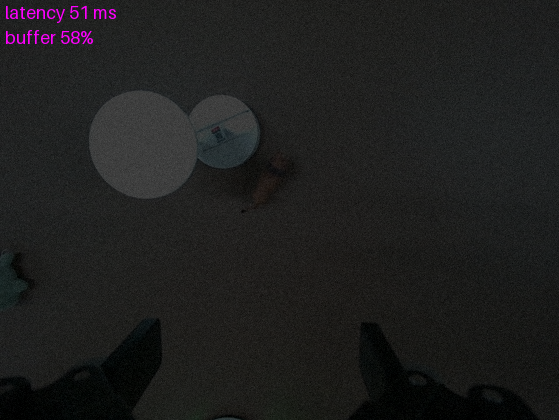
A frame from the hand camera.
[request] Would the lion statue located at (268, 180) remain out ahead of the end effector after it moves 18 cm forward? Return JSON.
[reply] {"result": true}
